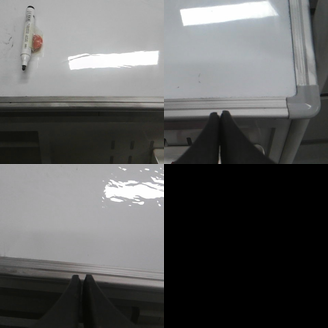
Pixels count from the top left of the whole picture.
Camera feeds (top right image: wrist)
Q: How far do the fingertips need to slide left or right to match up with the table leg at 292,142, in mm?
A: 111 millimetres right
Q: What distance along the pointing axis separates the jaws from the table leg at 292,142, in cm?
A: 12.2 centimetres
